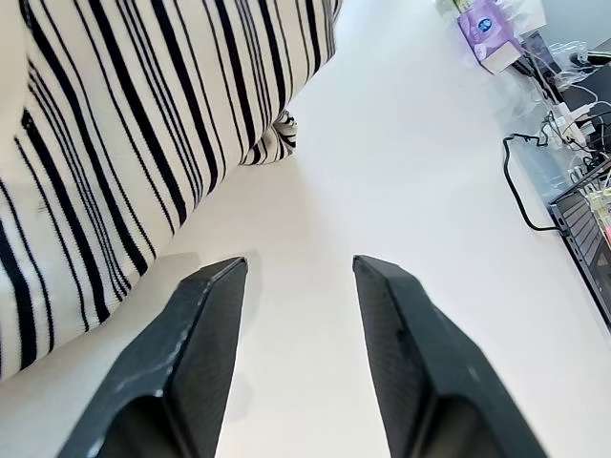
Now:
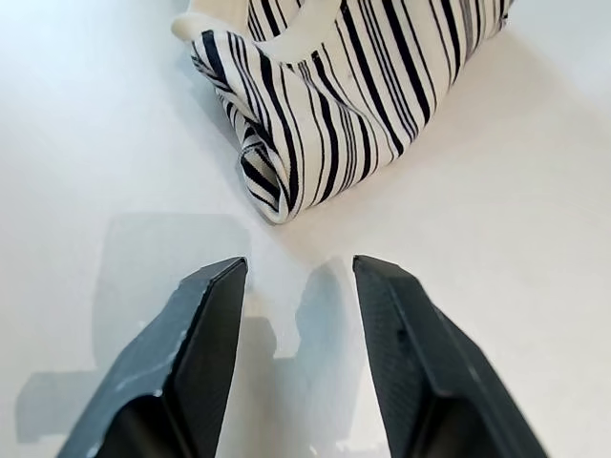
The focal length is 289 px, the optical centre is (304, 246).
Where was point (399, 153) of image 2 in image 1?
moved
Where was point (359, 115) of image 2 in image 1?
moved
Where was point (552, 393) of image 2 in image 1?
out of view
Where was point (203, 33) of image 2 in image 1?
moved
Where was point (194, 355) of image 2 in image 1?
on the gripper
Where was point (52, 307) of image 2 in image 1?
out of view
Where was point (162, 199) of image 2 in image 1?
out of view
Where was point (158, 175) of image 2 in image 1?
out of view
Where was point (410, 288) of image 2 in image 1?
on the gripper
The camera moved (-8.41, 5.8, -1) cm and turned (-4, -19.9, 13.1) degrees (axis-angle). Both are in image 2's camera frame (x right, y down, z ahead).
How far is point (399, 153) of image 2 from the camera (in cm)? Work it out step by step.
Same point in image 1: it moved, so can't triangulate
Depth ≈ 13.9 cm
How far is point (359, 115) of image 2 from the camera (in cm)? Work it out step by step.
Same point in image 1: it moved, so can't triangulate
Depth ≈ 12.9 cm
